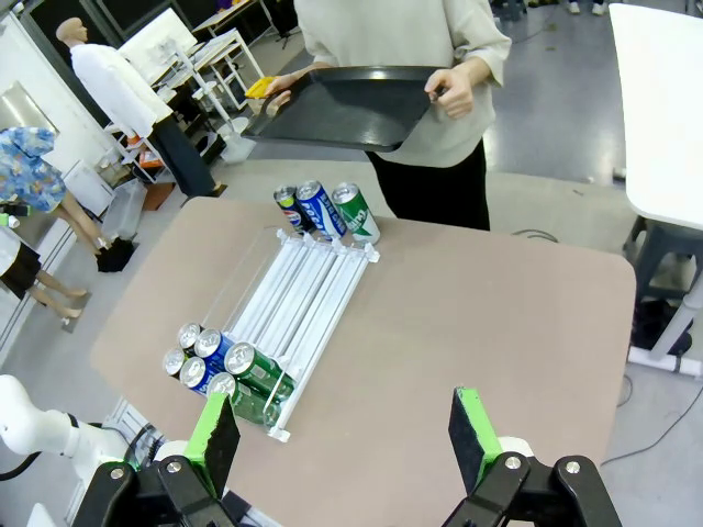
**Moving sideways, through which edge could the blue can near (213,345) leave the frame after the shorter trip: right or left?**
left

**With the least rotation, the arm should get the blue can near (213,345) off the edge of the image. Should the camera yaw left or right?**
right

